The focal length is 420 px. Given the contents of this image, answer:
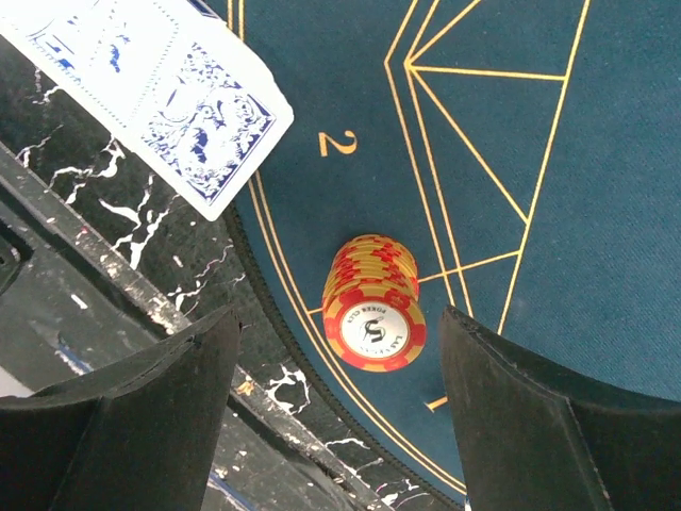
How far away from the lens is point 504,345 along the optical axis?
0.341 ft

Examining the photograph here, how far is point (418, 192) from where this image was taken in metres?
0.18

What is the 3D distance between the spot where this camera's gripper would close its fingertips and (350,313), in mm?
14

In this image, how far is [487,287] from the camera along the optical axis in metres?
0.20

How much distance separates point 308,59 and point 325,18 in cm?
1.6

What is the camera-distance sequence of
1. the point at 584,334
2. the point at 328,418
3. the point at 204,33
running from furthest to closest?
the point at 328,418 > the point at 584,334 > the point at 204,33

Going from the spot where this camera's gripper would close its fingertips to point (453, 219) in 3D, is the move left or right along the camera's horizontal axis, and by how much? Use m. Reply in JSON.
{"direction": "right", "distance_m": 0.052}

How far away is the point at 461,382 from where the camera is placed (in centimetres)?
12.0

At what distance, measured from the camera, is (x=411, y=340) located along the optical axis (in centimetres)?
16.2

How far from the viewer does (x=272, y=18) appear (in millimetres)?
165

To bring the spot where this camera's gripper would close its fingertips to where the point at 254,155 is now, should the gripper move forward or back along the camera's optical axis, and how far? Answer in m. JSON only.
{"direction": "forward", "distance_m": 0.020}

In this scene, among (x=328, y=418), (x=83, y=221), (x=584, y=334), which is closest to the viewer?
(x=584, y=334)

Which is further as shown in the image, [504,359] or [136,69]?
[136,69]

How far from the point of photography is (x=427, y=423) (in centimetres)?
24.1

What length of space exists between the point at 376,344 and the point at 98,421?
11.5 cm

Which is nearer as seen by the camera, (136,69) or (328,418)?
(136,69)

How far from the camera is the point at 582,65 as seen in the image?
6.03 inches

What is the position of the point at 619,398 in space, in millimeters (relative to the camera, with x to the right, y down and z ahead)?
(46, 23, 68)

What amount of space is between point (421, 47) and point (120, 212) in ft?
0.57

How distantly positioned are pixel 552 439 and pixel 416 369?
161mm

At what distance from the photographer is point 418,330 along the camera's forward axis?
0.524ft

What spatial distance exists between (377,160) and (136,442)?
0.464 feet

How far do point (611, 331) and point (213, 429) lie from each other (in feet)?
0.60

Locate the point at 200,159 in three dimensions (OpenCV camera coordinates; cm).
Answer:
(-5.9, -4.2, 17.5)

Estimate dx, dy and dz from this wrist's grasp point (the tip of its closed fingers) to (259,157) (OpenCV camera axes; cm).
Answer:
(-3.2, -6.1, 1.9)

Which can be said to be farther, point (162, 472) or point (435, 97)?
point (435, 97)

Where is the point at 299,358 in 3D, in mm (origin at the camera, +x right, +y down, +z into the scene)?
(-24, 56, 237)
